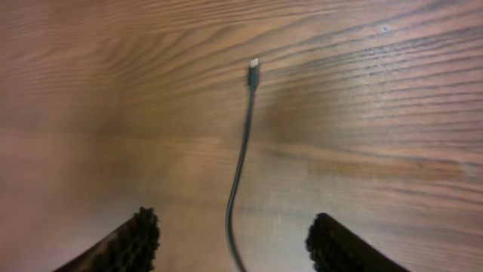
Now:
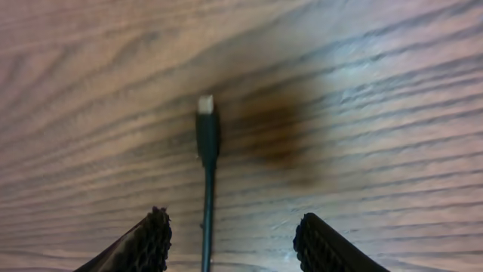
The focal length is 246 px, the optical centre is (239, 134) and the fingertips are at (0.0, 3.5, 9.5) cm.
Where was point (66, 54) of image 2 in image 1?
[185, 34]
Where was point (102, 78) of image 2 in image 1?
[201, 47]
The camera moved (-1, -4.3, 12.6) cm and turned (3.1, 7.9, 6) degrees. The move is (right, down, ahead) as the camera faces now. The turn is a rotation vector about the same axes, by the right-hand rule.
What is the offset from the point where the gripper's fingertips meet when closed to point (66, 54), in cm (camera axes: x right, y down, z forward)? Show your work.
Same point in image 1: (185, 34)
Lens distortion: small
Corrected for the turn = (185, 34) rotated by (-3.1, -7.9, -6) degrees = (140, 53)
Disparity in x = 140 - 66 = 74 px
Pixels from centre = 140 - 239 = -99 px
Depth = (focal length × move right - pixels from centre × move ahead) / disparity = (246 × (-1) - (-99) × 12.6) / 74 = (-246 - (-1247.4)) / 74 = 1001.4 / 74 = 13.5 cm
Right of the camera ≈ -9.7 cm
Down from the camera ≈ -4.5 cm
Offset = (right, down, depth) - fingertips = (-9.7, -4.5, 13.5) - (0.0, 3.5, 9.5) = (-9.7, -8.0, 4.0) cm
Between the fingers? no
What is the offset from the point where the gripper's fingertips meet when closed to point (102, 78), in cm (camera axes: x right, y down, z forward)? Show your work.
Same point in image 1: (201, 47)
Lens distortion: small
Corrected for the turn = (201, 47) rotated by (-3.1, -7.9, -6) degrees = (158, 65)
Disparity in x = 158 - 102 = 56 px
Pixels from centre = 158 - 239 = -81 px
Depth = (focal length × move right - pixels from centre × move ahead) / disparity = (246 × (-1) - (-81) × 12.6) / 56 = (-246 - (-1020.6)) / 56 = 774.6 / 56 = 13.8 cm
Right of the camera = (x - centre x) × depth / focal length = (102 - 239) × 13.8 / 246 = -7.7 cm
Down from the camera = (y - centre y) × depth / focal length = (78 - 134) × 13.8 / 246 = -3.1 cm
Offset = (right, down, depth) - fingertips = (-7.7, -3.1, 13.8) - (0.0, 3.5, 9.5) = (-7.7, -6.6, 4.3) cm
Between the fingers? no
